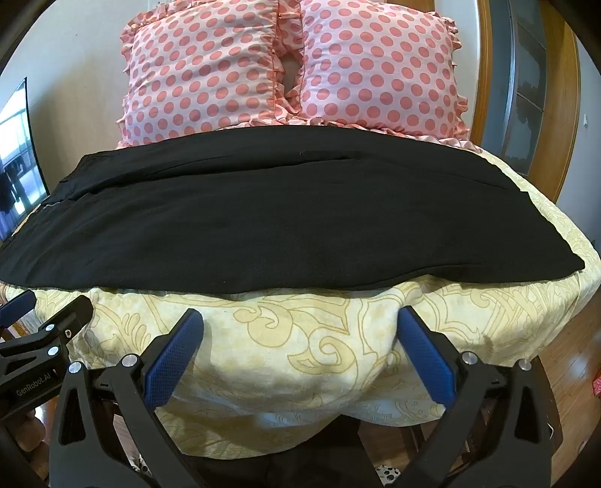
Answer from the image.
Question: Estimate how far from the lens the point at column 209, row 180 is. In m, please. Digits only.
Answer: 0.236

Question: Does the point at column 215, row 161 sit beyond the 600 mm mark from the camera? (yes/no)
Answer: No

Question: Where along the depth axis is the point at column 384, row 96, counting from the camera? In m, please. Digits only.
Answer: 0.382

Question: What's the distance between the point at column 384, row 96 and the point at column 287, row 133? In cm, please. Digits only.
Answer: 25.6

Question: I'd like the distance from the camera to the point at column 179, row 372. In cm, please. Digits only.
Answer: 7.5

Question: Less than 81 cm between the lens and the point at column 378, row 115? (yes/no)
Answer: Yes

